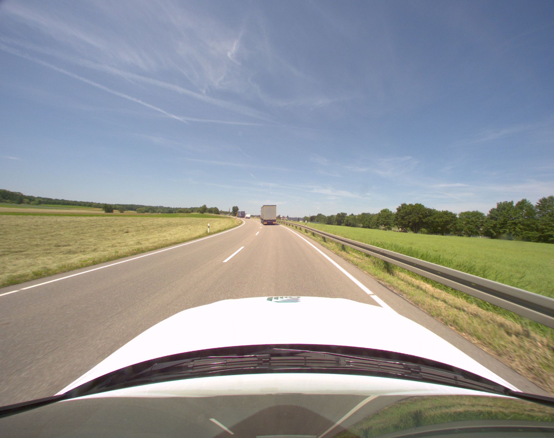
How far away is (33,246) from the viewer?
16660mm

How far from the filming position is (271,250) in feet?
31.8

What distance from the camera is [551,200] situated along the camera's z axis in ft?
218

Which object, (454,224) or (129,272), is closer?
(129,272)

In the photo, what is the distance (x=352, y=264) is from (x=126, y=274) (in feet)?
22.0

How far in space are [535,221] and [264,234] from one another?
330ft

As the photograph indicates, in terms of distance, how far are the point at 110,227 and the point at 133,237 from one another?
16.0m

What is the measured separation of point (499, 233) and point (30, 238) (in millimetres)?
122103

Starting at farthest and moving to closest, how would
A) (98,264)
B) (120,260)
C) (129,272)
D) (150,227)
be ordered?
(150,227)
(120,260)
(98,264)
(129,272)

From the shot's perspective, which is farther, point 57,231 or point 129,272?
point 57,231

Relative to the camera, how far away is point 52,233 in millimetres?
24275

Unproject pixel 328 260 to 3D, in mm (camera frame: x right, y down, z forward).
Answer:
(1678, 1484, 7269)

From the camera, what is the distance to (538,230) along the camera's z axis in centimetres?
6854

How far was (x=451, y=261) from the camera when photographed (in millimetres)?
12990

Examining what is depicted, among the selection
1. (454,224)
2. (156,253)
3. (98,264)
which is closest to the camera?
(98,264)

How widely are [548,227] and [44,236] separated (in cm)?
11474

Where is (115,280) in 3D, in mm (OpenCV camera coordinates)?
(-4168, 1560, 5216)

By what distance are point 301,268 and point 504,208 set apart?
367ft

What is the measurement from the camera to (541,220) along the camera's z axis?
66.5m

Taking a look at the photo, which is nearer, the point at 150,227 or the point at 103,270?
the point at 103,270

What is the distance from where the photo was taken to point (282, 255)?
8.41m

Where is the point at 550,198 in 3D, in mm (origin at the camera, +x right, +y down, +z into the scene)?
(87122, -6247, 66893)

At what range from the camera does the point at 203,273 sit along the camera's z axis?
230 inches
